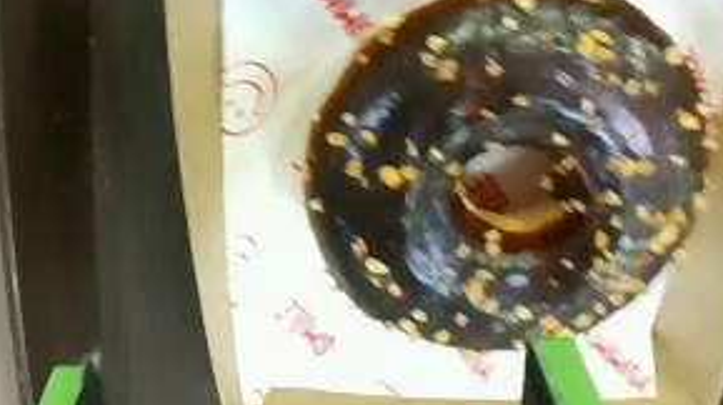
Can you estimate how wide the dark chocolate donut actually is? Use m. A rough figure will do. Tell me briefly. I'd put it at 0.09 metres.
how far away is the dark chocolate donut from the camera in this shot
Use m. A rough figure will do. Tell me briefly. About 0.18 metres from the camera.
